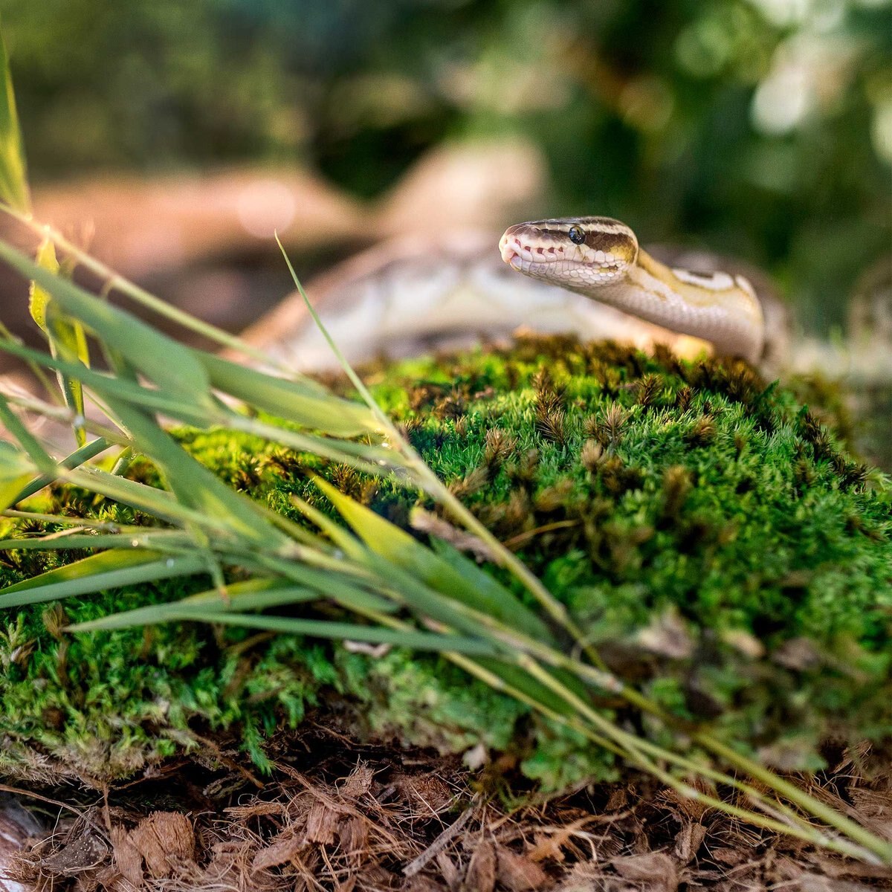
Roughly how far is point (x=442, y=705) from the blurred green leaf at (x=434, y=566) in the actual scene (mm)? 34 millimeters
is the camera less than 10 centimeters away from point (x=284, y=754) No
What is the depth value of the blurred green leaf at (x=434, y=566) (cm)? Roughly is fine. 27 centimeters
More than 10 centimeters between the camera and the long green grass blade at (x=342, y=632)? Yes
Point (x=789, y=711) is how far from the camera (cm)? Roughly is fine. 27 centimeters
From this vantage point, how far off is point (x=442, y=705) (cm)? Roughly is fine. 27 centimeters
